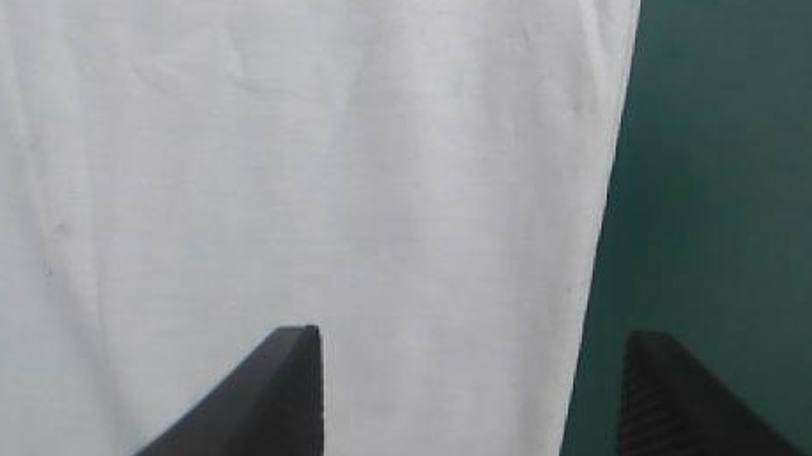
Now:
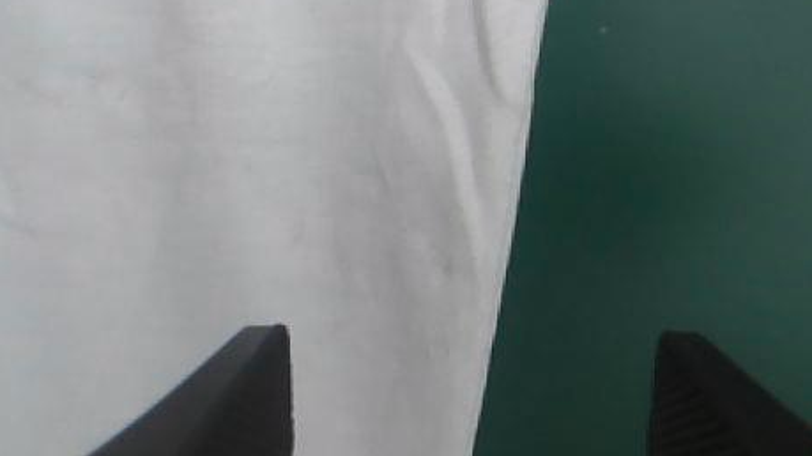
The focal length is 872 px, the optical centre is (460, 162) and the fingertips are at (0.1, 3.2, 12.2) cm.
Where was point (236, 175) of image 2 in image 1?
[413, 39]
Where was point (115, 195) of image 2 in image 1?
[318, 59]
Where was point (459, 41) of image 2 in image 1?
out of view
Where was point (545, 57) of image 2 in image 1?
out of view
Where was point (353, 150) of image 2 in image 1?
[503, 17]
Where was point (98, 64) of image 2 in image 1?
out of view
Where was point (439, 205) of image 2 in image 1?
[571, 56]
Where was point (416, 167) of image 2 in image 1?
[553, 26]
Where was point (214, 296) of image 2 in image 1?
[391, 135]
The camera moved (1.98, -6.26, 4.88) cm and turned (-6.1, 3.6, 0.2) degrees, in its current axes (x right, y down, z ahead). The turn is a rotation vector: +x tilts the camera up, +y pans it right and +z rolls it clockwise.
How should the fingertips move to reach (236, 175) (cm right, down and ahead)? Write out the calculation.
Same point in image 1: (413, 39)
Lens distortion: small
With the camera's turn undone = (413, 39) rotated by (6.1, -3.6, -0.2) degrees = (356, -58)
Disparity in y = -58 - 175 = -233 px
Pixels from centre = -58 - 162 = -220 px
Depth = (focal length * move down - pixels from centre * move ahead) / disparity = (872 * (-6.26) - (-220) * 4.88) / (-233) = (-5458.72 - (-1073.6)) / (-233) = -4385.12 / (-233) = 18.8 cm
Right of the camera = (x - centre x) * depth / focal length = (236 - 460) * 18.8 / 872 = -4.8 cm
Down from the camera = (y - centre y) * depth / focal length = (175 - 162) * 18.8 / 872 = 0.3 cm
Offset = (right, down, depth) - fingertips = (-4.8, 0.3, 18.8) - (0.1, 3.2, 12.2) = (-4.9, -2.9, 6.6) cm
Between the fingers? no
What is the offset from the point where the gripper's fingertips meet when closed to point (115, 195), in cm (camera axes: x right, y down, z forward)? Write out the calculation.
Same point in image 1: (318, 59)
Lens distortion: small
With the camera's turn undone = (318, 59) rotated by (6.1, -3.6, -0.2) degrees = (257, -38)
Disparity in y = -38 - 195 = -233 px
Pixels from centre = -38 - 162 = -200 px
Depth = (focal length * move down - pixels from centre * move ahead) / disparity = (872 * (-6.26) - (-200) * 4.88) / (-233) = (-5458.72 - (-976)) / (-233) = -4482.72 / (-233) = 19.2 cm
Right of the camera = (x - centre x) * depth / focal length = (115 - 460) * 19.2 / 872 = -7.6 cm
Down from the camera = (y - centre y) * depth / focal length = (195 - 162) * 19.2 / 872 = 0.7 cm
Offset = (right, down, depth) - fingertips = (-7.6, 0.7, 19.2) - (0.1, 3.2, 12.2) = (-7.7, -2.5, 7.0) cm
Between the fingers? no
